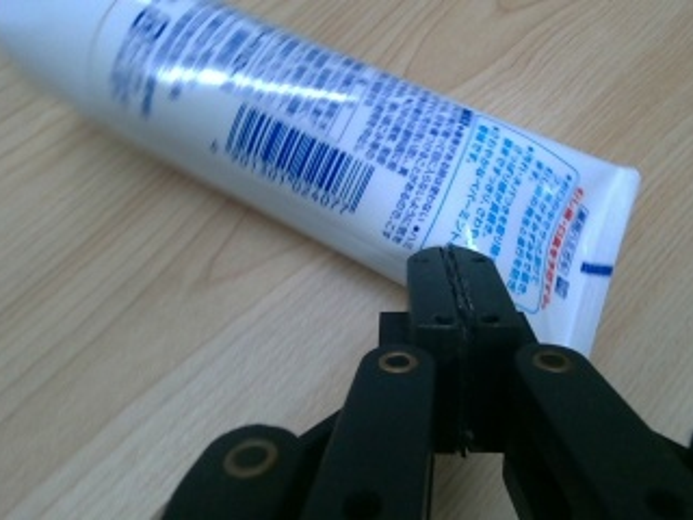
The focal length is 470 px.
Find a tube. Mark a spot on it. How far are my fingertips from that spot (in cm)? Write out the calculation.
Where the fingertips would meet: at (436, 291), depth ≈ 11.4 cm
Tube: at (371, 152), depth ≈ 10.5 cm
Ahead = object depth − fingertip depth = 10.5 − 11.4 = -0.9 cm
Right of the fingertips ≈ -1.5 cm
Down from the fingertips ≈ -3.1 cm
Distance = √(ahead² + right² + down²) = √((-0.9)² + (-1.5)² + (-3.1)²) = 3.6 cm
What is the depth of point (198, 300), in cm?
11.9
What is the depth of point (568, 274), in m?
0.111
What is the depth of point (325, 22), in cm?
15.0
